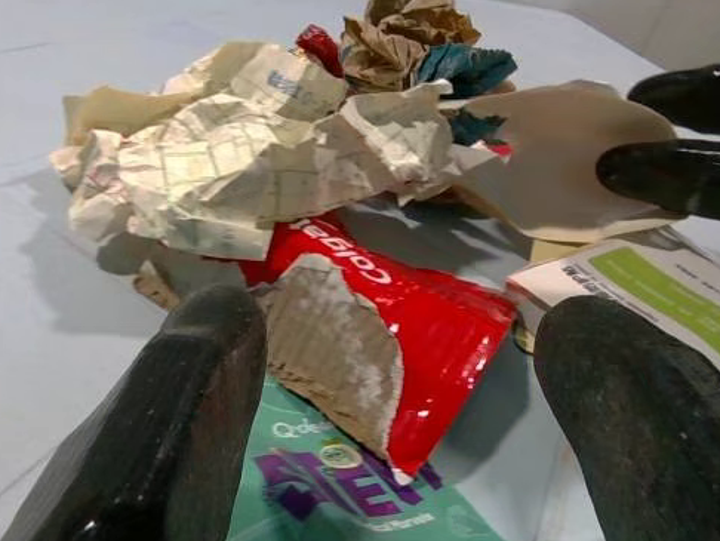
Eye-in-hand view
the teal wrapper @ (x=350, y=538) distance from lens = 124 millimetres
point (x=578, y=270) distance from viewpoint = 219 millimetres
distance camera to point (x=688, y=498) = 63 millimetres
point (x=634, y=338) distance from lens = 81 millimetres
